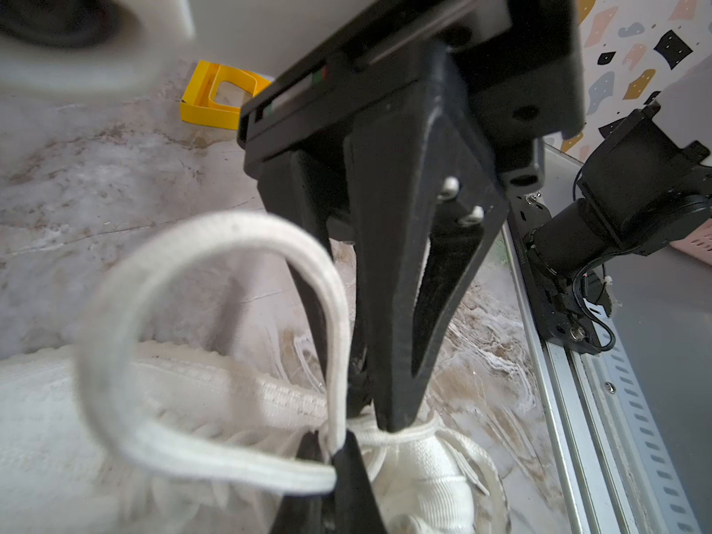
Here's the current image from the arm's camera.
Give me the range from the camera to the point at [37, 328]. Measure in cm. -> ~13.5 centimeters
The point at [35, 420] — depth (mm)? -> ~96 millimeters
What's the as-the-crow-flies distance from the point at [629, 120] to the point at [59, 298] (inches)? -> ~16.3 inches
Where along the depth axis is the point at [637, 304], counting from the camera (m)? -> ~0.421 meters
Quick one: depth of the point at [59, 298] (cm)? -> ~14.6 centimeters
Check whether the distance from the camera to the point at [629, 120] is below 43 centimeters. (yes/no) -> yes
